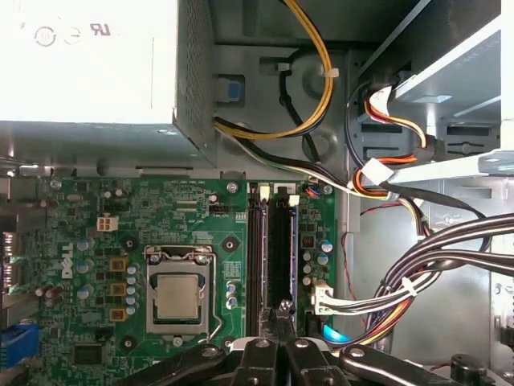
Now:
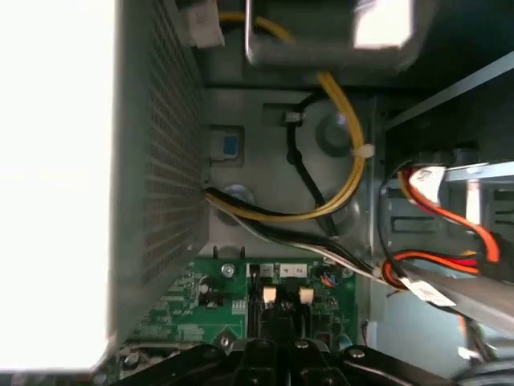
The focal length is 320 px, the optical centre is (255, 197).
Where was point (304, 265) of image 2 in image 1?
[293, 184]
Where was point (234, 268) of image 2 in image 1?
[237, 186]
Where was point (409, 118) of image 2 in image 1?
[373, 61]
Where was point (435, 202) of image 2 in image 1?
[385, 113]
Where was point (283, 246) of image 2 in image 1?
[276, 170]
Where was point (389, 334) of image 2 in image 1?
[363, 246]
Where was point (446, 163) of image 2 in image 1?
[392, 83]
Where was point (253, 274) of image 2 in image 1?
[252, 189]
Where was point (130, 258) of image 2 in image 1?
[181, 83]
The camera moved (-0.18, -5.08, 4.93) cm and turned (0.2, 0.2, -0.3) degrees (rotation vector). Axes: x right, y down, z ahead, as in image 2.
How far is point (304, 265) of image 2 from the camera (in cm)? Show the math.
In image 1: (293, 184)
Lens distortion: small
Corrected for the turn = (293, 184) rotated by (-0.2, -0.2, 0.3) degrees = (292, 185)
Parallax in y = 185 - 265 = -80 px
Pixels from centre = 185 - 197 = -12 px
Depth = (focal length · move down - pixels from centre · move ahead) / parallax = (320 · (-5.08) - (-12) · 4.93) / (-80) = (-1625.6 - (-59.16)) / (-80) = -1566.44 / (-80) = 19.6 cm
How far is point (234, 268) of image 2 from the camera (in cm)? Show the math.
In image 1: (237, 186)
Lens distortion: small
Corrected for the turn = (237, 186) rotated by (-0.2, -0.2, 0.3) degrees = (236, 187)
Parallax in y = 187 - 268 = -81 px
Pixels from centre = 187 - 197 = -10 px
Depth = (focal length · move down - pixels from centre · move ahead) / parallax = (320 · (-5.08) - (-10) · 4.93) / (-81) = (-1625.6 - (-49.3)) / (-81) = -1576.3 / (-81) = 19.5 cm
